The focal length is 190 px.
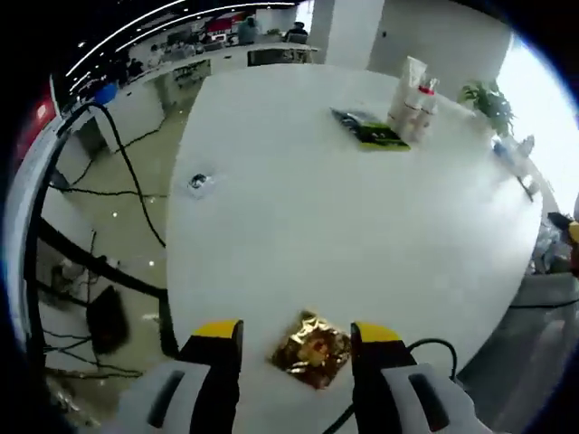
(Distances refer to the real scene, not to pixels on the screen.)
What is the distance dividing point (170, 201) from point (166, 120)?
275.5 centimetres

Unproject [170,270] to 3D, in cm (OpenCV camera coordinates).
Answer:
(-14.3, 3.9, 17.7)

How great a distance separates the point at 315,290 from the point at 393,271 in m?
0.09

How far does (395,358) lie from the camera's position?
0.214 ft

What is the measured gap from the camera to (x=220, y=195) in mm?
226

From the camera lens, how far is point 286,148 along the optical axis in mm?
274

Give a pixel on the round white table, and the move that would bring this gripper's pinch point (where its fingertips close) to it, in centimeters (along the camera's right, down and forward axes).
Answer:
[362,235], offset (7.4, -5.1, 8.3)

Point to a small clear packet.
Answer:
[197, 182]

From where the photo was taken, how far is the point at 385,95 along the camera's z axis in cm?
48.2

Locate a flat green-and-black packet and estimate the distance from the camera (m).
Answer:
(369, 129), 0.316 m

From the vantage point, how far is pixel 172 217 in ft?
0.69

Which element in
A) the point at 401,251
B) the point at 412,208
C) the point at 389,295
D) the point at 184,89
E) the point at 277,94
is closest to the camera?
the point at 389,295

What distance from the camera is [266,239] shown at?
0.20m

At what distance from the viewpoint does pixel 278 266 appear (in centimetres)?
18.7

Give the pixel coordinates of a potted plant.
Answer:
(488, 99)

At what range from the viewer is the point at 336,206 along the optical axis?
0.22 meters

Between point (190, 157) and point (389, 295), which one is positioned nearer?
point (389, 295)

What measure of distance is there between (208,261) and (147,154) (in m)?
2.25

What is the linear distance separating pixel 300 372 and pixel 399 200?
240 mm

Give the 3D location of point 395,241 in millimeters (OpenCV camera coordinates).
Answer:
(115, 7, 206)

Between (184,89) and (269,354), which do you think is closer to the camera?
(269,354)
